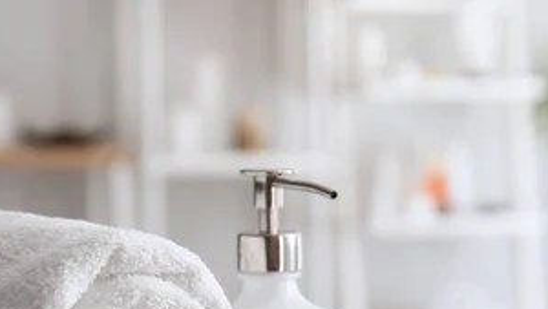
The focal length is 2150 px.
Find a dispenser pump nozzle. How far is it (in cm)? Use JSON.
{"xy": [269, 231], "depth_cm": 121.9}
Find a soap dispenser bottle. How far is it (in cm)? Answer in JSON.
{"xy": [274, 297], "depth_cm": 122.5}
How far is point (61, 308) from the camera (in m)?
1.06
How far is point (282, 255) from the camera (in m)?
1.21
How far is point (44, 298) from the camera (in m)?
1.06
